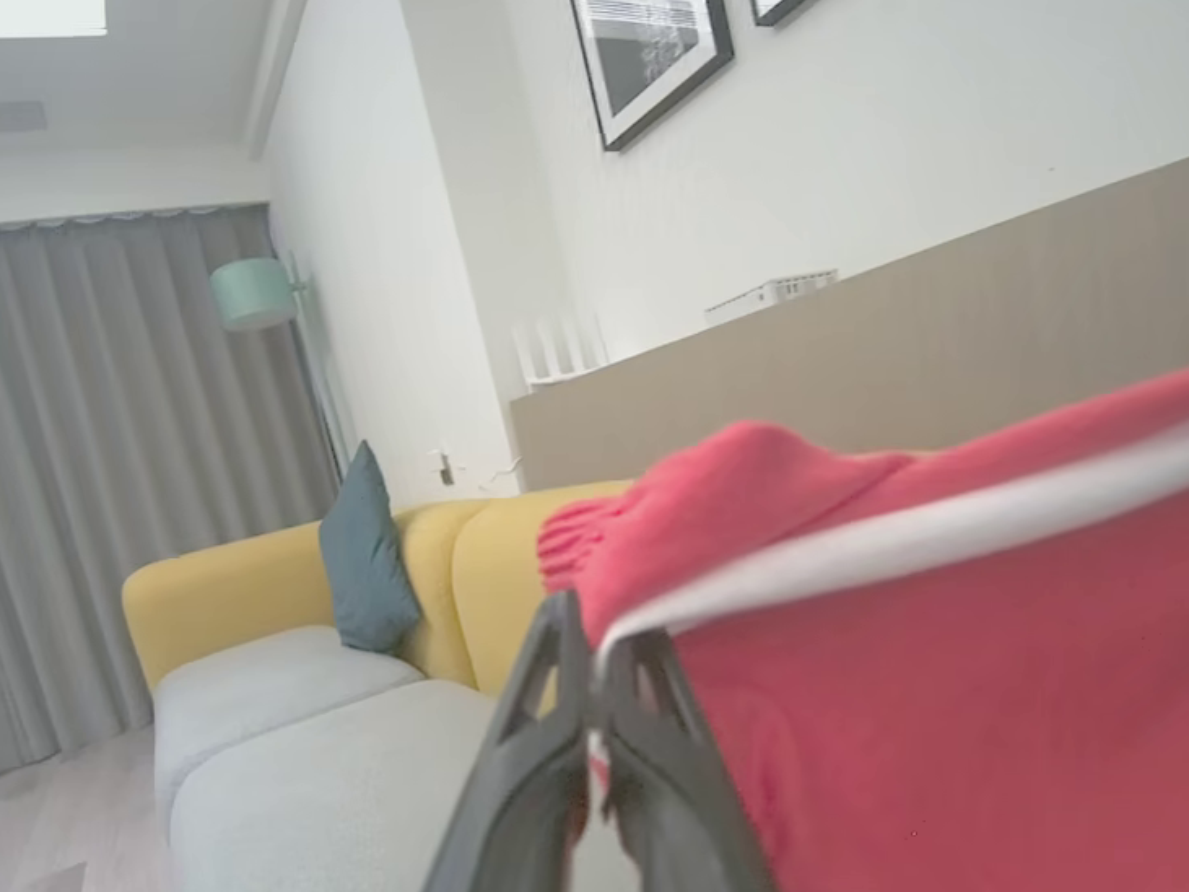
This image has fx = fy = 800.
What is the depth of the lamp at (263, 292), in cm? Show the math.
Real span ≈ 29.4 cm
Opposite edges: (215, 302), (293, 286)
Apparent span = √((293 - 215)² + (302 - 286)²) = 80 px
Distance = focal length × real span / apparent span = 800 × 29.4 / 80 = 294.0 cm
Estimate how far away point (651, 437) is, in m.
1.461
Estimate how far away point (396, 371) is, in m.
2.622
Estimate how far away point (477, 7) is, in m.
1.959
